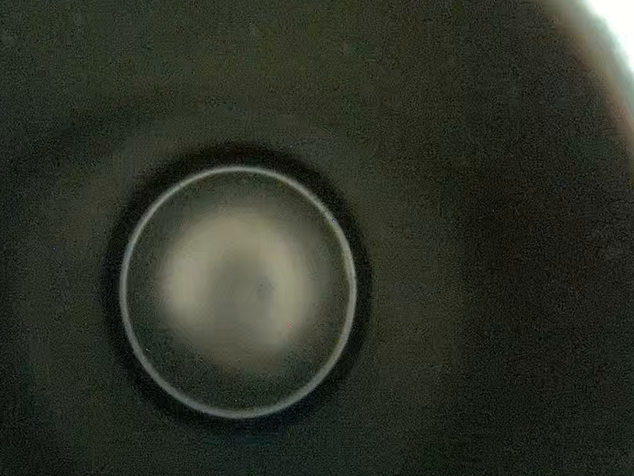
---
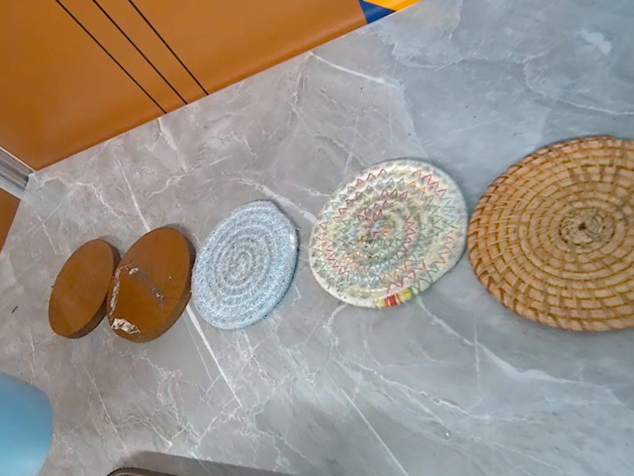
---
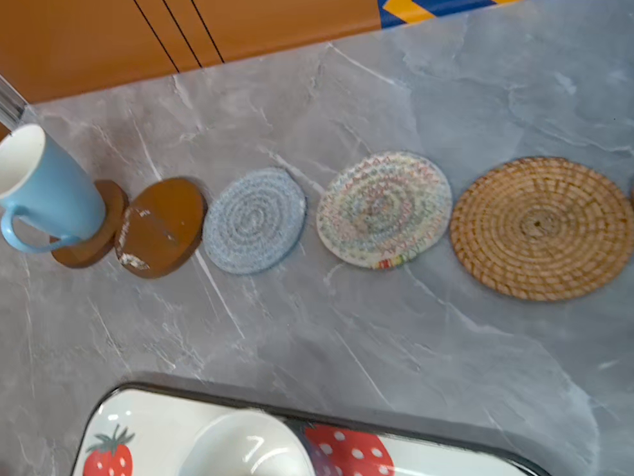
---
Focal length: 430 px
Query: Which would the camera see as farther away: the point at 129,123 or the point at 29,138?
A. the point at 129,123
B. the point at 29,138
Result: A
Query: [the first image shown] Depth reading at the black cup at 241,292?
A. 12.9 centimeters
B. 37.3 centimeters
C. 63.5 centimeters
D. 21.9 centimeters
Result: A
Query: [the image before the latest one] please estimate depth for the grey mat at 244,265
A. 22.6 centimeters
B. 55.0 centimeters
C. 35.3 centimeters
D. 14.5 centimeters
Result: C
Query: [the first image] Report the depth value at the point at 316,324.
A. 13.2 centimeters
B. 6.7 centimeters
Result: A
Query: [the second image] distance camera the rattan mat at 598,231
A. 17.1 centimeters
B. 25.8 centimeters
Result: B
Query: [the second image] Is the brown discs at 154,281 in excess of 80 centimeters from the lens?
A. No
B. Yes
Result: A
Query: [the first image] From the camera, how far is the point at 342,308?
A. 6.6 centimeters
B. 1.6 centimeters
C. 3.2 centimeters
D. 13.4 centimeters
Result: D
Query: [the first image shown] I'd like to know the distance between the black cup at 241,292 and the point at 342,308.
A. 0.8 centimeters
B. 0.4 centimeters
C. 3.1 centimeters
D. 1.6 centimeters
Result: C
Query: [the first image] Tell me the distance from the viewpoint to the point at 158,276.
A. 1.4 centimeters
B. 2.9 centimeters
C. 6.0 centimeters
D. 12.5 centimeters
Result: D
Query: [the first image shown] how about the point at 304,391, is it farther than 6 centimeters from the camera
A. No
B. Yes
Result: B
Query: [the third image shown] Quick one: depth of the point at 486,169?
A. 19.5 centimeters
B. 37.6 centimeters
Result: B
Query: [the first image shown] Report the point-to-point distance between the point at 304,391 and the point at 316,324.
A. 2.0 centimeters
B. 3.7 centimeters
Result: A
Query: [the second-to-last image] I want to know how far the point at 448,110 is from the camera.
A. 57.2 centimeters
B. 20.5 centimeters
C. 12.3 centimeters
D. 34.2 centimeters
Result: D
